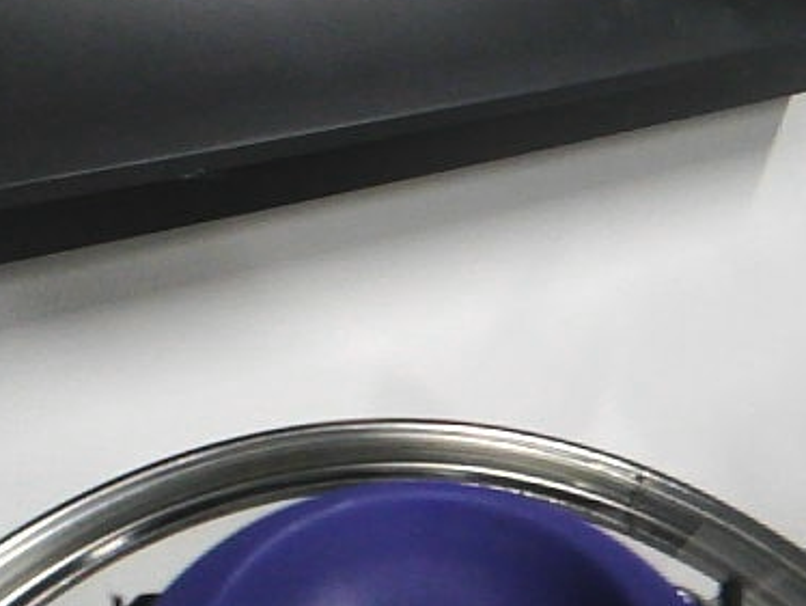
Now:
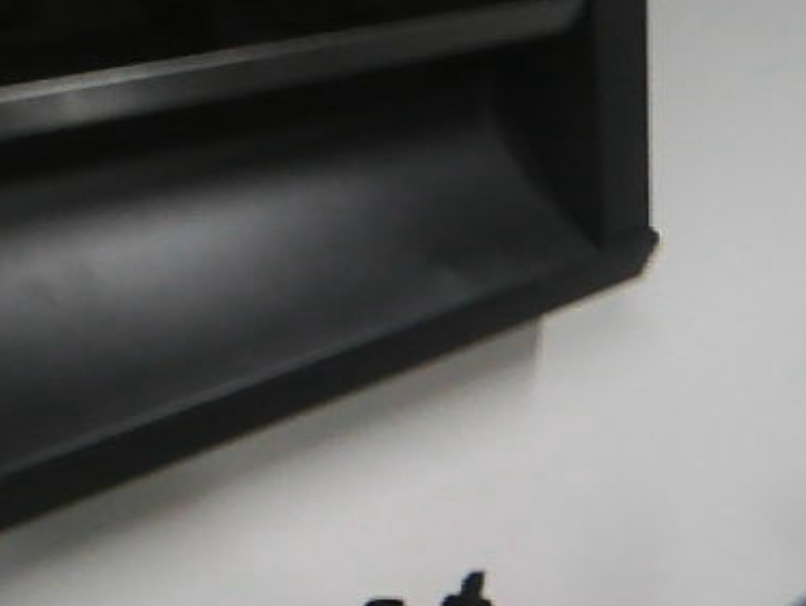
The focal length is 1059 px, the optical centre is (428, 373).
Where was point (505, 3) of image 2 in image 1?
out of view
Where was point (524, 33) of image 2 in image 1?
out of view
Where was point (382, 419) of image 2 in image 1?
[595, 197]
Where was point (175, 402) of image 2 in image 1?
[409, 112]
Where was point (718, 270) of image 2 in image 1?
out of view
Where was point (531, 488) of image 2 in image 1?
[734, 307]
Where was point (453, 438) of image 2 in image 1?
[665, 235]
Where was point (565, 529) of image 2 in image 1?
[759, 360]
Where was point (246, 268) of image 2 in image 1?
out of view
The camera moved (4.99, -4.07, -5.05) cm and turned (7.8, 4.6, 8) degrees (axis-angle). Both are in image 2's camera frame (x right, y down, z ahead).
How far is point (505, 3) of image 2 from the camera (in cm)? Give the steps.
Match in image 1: out of view, so can't triangulate
Depth ≈ 42.6 cm
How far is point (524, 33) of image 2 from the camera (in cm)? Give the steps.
Match in image 1: out of view, so can't triangulate
Depth ≈ 43.4 cm
